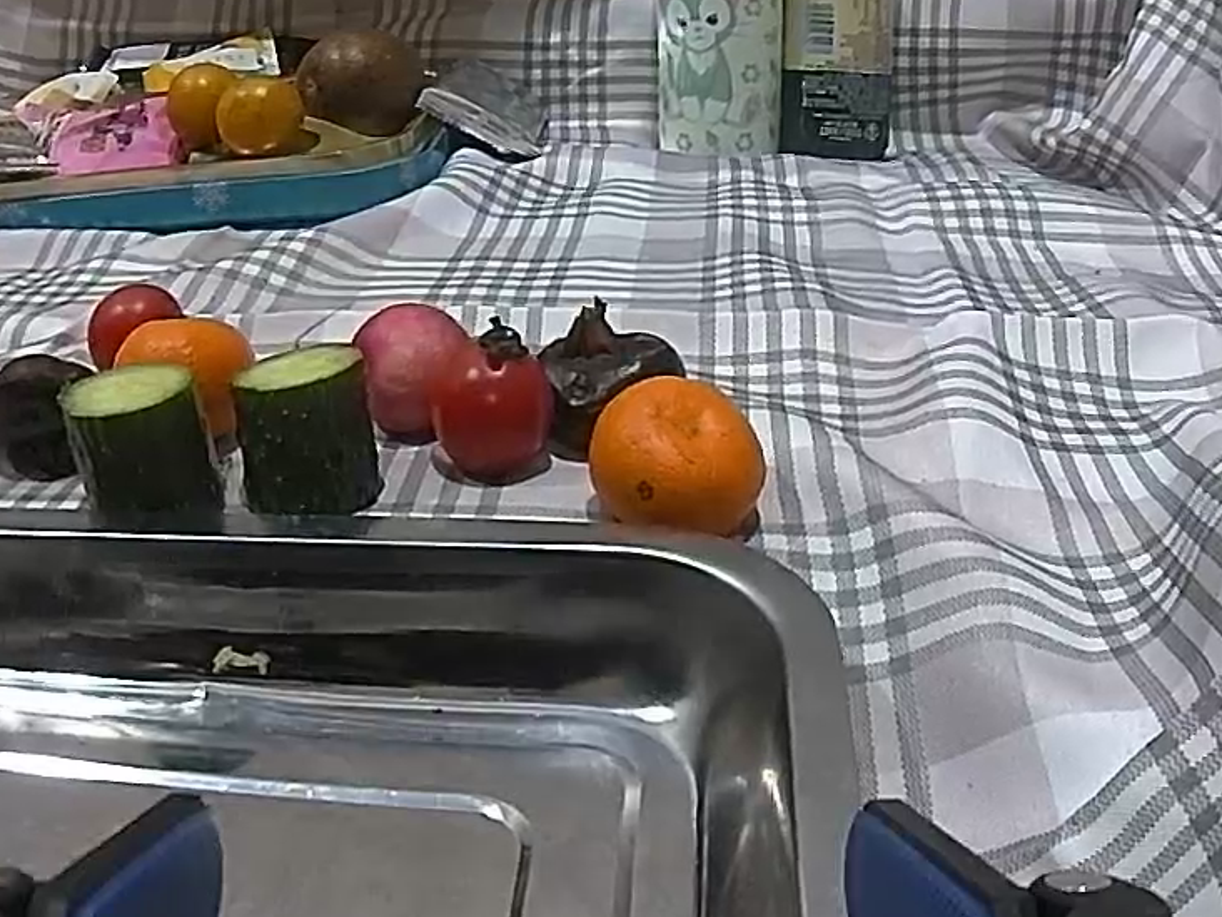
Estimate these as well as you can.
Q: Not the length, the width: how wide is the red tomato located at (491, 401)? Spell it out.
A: Three centimetres.
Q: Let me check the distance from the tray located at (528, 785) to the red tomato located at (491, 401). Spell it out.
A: Eleven centimetres.
